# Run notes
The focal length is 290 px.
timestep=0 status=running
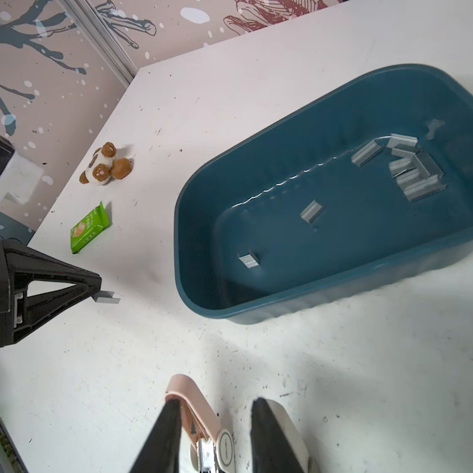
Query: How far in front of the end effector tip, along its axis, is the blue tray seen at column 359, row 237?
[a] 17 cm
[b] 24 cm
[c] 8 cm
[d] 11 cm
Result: [a]
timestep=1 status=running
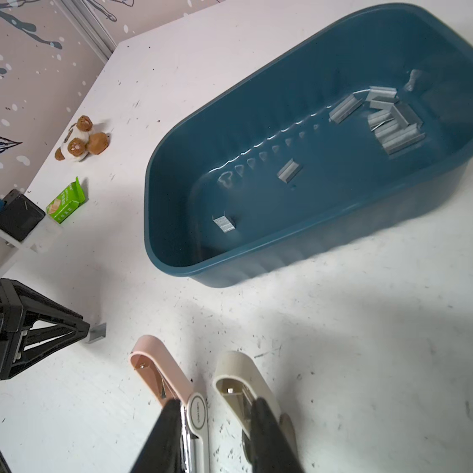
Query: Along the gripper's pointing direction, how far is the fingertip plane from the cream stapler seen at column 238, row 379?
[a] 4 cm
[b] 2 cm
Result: [a]
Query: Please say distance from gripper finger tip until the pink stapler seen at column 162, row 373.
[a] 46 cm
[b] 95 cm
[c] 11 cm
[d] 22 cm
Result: [c]
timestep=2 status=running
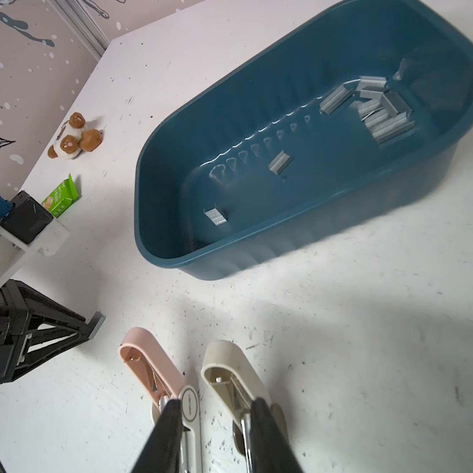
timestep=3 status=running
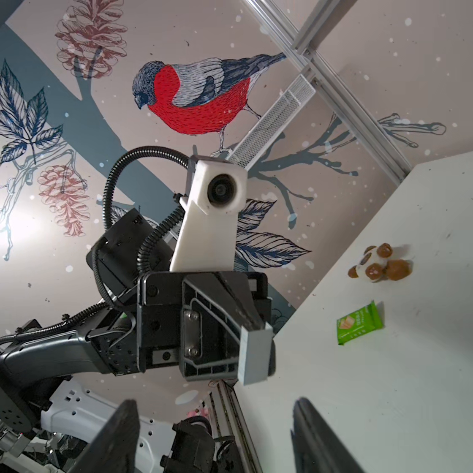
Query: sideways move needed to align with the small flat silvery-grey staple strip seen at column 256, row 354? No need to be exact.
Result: 2 cm to the right
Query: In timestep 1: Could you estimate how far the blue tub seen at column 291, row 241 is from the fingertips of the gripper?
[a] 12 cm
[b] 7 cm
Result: [a]
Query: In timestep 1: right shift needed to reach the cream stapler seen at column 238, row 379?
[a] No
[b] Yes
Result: [b]
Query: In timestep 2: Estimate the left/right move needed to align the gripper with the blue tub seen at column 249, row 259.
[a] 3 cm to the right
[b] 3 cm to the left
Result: [a]
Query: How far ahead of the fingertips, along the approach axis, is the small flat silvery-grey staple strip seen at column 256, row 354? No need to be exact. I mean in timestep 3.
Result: 3 cm
